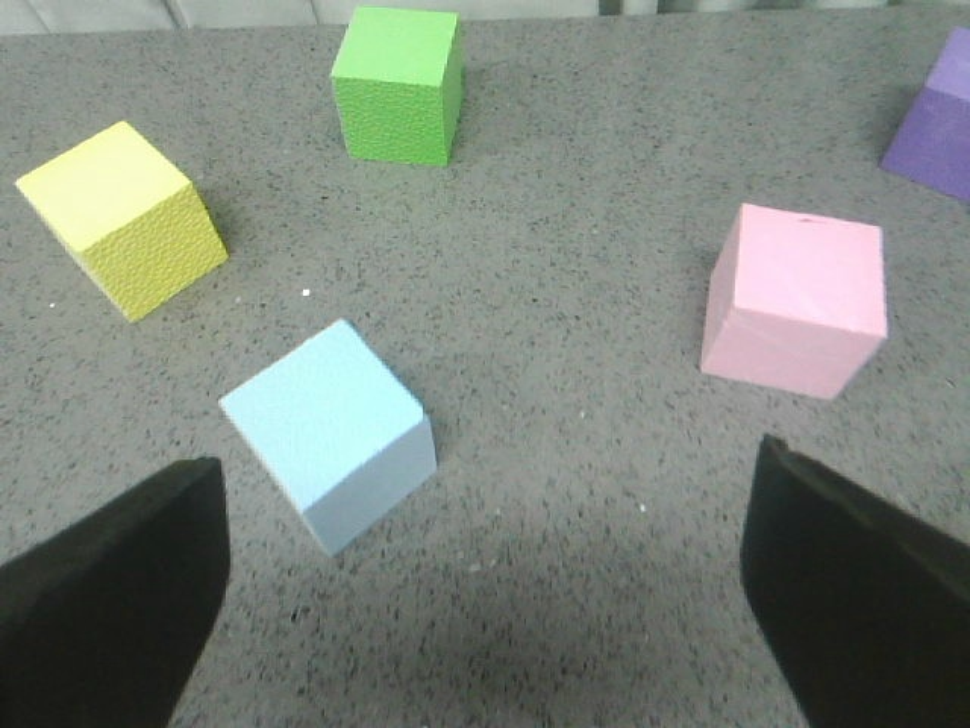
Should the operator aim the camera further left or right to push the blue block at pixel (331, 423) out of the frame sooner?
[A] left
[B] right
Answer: B
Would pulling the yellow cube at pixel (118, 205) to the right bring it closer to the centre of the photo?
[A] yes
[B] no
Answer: A
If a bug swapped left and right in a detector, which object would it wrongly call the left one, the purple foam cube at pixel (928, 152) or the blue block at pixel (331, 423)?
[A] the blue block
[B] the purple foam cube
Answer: B
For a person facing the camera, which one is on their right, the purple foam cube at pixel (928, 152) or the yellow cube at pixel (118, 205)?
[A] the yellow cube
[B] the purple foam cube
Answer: A
